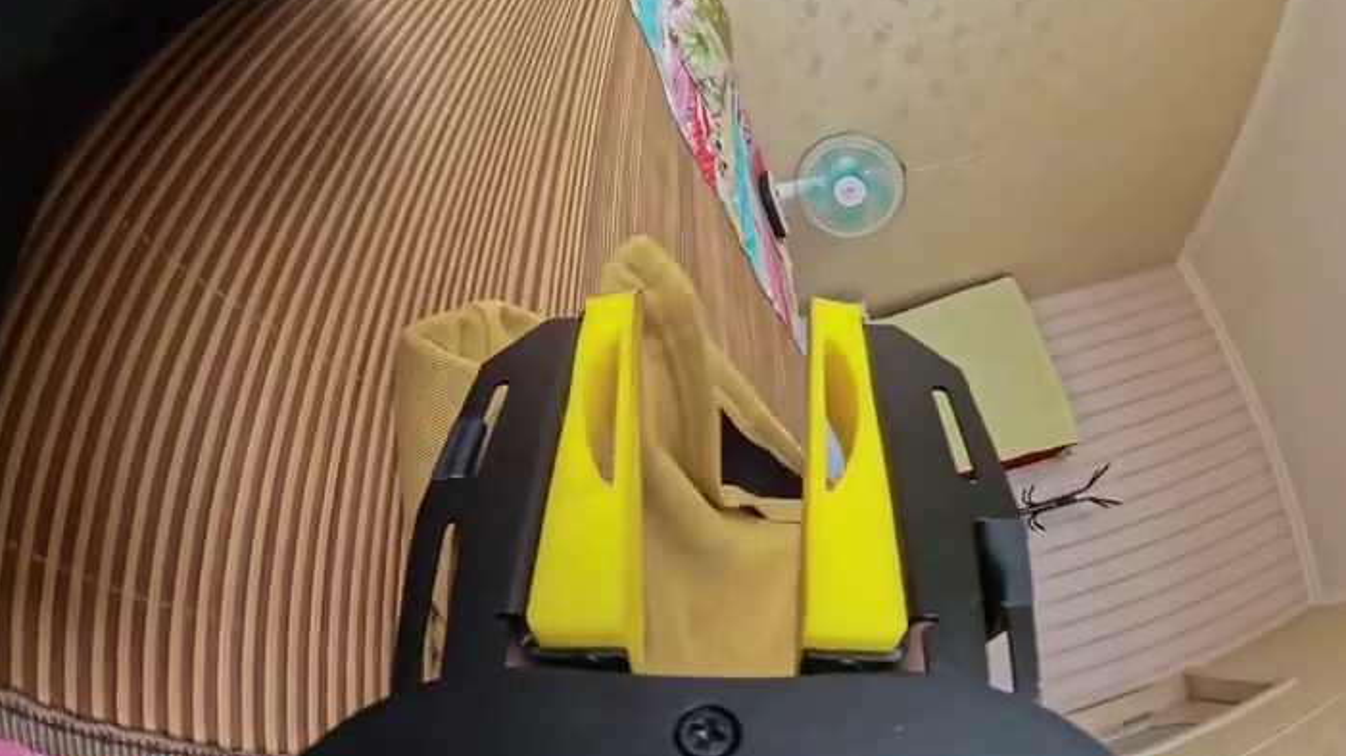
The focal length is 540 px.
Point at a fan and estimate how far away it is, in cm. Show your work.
Position in the image: (849, 189)
Opposite edges: (807, 150), (887, 222)
Apparent size = √((887 − 807)² + (222 − 150)²) = 108 px
Real size ≈ 40.4 cm
Distance from the camera = focal length × real size / apparent size = 540 × 40.4 / 108 = 202.0 cm
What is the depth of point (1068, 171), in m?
2.411
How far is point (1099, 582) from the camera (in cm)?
247.3
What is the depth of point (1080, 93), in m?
2.018
